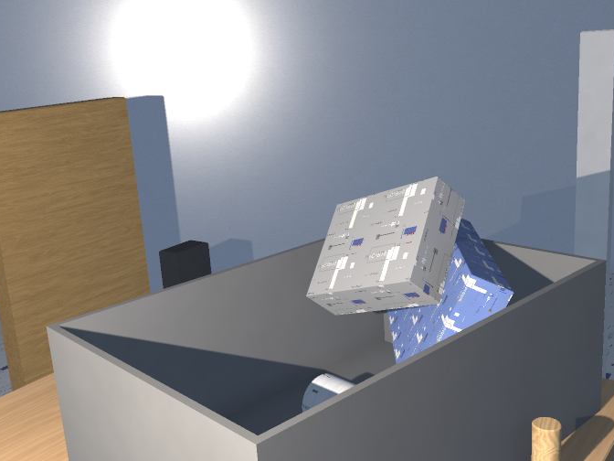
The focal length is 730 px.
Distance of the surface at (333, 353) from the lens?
I'd estimate 1.207 m.
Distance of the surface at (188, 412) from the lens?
I'd estimate 0.650 m.
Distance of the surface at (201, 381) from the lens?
I'd estimate 1.026 m.
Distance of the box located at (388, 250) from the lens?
I'd estimate 0.970 m.
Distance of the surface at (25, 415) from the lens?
I'd estimate 1.115 m.
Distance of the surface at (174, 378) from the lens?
I'd estimate 0.994 m.
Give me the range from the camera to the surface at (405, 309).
1.090 m from the camera.
